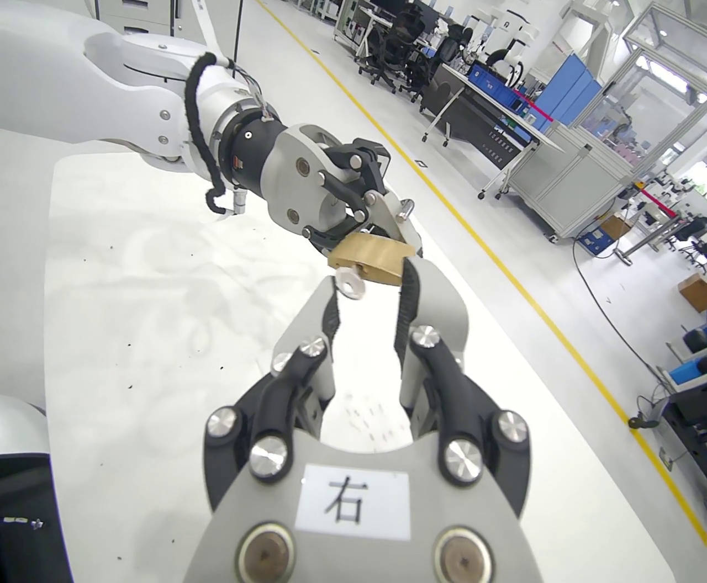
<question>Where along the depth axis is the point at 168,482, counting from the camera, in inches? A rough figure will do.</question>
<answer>around 8 inches</answer>
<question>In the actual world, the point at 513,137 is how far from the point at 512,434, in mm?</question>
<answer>around 3391 millimeters</answer>
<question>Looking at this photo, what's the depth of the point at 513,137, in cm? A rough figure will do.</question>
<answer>around 269 centimeters</answer>
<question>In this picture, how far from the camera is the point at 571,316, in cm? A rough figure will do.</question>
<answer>around 208 centimeters</answer>
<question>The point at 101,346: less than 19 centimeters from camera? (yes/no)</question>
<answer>no</answer>
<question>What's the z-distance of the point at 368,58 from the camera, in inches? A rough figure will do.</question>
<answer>around 174 inches</answer>
